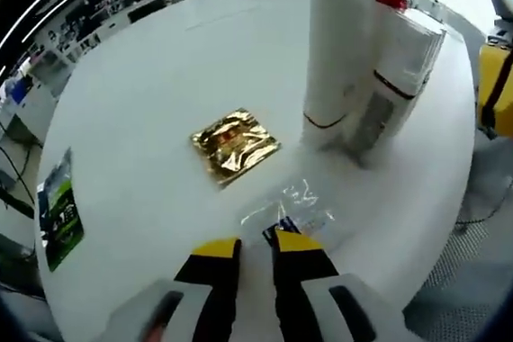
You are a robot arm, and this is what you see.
Operator: To grasp the small gold foil packet at pixel (236, 142), what opening width is needed in centimetres? Round it.
Robot: Roughly 6 centimetres.
Operator: What's the depth of the small gold foil packet at pixel (236, 142) in this frame in centimetres? Round it.
Robot: Approximately 17 centimetres.
